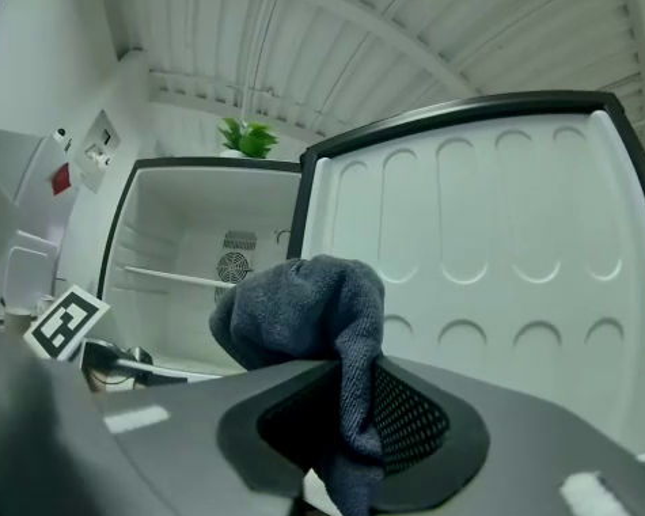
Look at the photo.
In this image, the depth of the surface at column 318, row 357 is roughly 102 mm.
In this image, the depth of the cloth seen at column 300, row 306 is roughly 103 mm.
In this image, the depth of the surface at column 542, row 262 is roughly 105 mm.
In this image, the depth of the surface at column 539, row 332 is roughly 98 mm.
